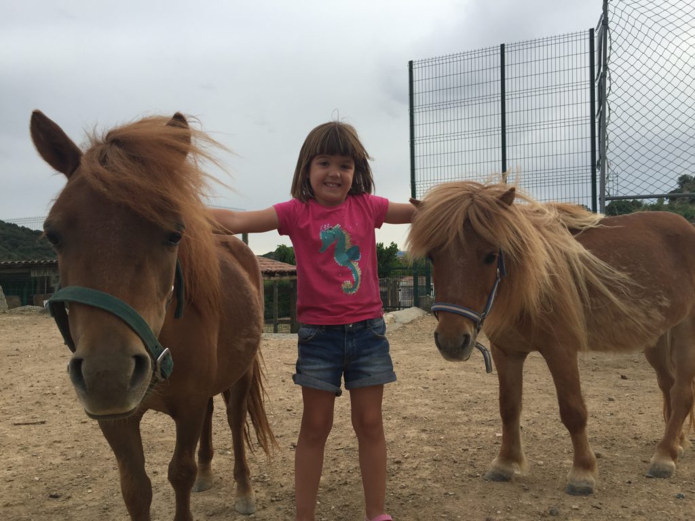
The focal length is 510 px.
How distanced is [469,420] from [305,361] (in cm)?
254

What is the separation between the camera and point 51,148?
173 cm

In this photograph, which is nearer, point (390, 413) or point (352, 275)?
point (352, 275)

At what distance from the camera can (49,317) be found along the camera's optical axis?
1270cm

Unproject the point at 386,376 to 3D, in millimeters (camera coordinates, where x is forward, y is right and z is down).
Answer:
(2311, 177, 527)

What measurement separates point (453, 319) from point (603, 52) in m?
6.33

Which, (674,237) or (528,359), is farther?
(528,359)

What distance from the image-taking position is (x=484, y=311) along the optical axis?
2.46m

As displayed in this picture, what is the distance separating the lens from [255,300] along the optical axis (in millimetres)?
2906

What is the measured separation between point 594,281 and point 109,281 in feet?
9.30

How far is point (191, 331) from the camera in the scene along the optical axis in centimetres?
207

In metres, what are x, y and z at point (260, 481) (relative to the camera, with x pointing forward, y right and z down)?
(3.29, -0.56, 1.43)

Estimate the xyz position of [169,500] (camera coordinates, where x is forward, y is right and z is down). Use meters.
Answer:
(2.95, -1.03, 1.39)

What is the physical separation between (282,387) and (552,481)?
10.7 ft

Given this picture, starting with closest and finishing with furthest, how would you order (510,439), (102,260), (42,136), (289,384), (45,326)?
(102,260), (42,136), (510,439), (289,384), (45,326)

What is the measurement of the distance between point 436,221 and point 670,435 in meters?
2.28

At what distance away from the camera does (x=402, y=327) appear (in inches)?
394

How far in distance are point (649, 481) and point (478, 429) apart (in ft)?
4.17

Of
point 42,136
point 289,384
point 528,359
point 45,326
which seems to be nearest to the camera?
point 42,136

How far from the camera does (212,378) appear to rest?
2.20 m

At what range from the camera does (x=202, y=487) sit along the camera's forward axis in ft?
10.4

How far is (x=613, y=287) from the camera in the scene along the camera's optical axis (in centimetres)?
329

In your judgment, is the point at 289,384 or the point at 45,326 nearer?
the point at 289,384
